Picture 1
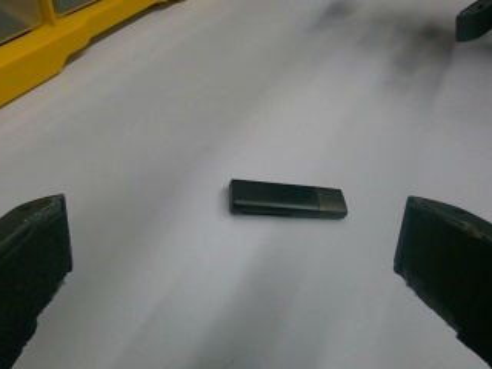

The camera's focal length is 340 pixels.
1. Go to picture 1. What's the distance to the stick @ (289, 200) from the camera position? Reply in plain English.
Looking through the camera, the stick @ (289, 200) is about 6.8 inches away.
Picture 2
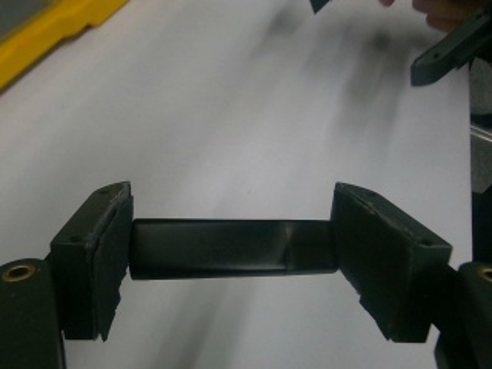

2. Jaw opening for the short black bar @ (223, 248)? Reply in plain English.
From the image, the width of the short black bar @ (223, 248) is estimated at 0.5 inches.
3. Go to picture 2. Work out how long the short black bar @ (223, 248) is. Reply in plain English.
Tip to tip, the short black bar @ (223, 248) measures about 2.1 inches.
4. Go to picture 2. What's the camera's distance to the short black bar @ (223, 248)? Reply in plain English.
The short black bar @ (223, 248) sits 3.3 inches from the camera.
